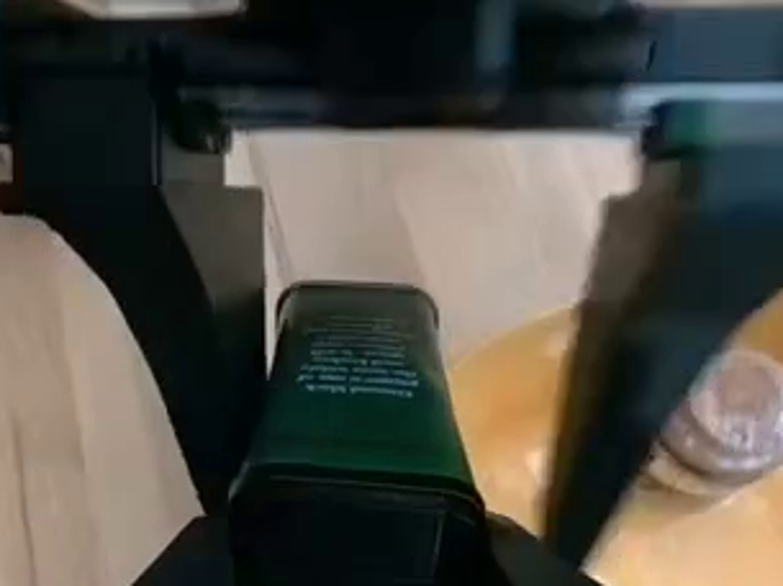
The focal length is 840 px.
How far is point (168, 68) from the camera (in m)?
0.12
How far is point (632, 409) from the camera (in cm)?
12.4
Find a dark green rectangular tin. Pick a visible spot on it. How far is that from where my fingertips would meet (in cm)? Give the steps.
Where the fingertips would meet: pixel (356, 547), depth ~ 10.9 cm
Dark green rectangular tin: pixel (340, 517), depth ~ 9.7 cm
Ahead = object depth - fingertip depth = 9.7 - 10.9 = -1.2 cm
Right of the fingertips ~ -0.3 cm
Down from the fingertips ~ -0.5 cm
Straight-line distance = sqrt(ahead**2 + right**2 + down**2) = sqrt((-1.2)**2 + (-0.3)**2 + (-0.5)**2) = 1.3 cm
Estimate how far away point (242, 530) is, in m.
0.10
